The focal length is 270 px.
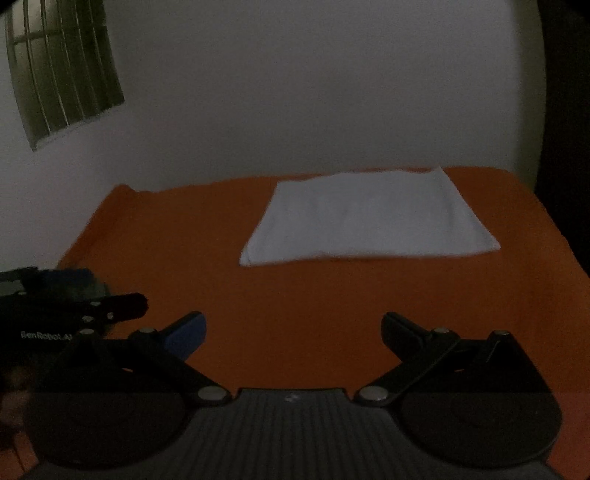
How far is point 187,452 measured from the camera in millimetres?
35

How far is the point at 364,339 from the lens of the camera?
1.233 feet

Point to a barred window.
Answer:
[63,63]

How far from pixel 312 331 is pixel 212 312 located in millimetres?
188

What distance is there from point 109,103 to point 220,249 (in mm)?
914

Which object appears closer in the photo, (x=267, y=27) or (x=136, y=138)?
(x=267, y=27)

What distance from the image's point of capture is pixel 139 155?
1.05m

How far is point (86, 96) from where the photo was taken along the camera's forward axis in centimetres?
71.7

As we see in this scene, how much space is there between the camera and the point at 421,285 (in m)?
0.42

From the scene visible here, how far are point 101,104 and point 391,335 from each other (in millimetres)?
1262

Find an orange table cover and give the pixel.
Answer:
(166, 240)

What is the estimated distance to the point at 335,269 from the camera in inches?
19.18

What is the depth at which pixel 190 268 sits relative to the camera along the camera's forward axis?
1.865 ft

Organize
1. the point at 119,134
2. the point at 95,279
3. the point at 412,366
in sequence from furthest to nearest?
the point at 119,134, the point at 95,279, the point at 412,366

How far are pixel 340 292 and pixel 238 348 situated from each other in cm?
19.3

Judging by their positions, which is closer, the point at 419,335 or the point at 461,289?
the point at 419,335

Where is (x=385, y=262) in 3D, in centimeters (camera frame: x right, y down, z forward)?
(16.8, 2.7, 47.2)

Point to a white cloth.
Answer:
[369,222]

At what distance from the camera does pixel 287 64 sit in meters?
0.75

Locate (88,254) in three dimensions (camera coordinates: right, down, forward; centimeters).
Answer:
(-69.1, 2.2, 72.9)
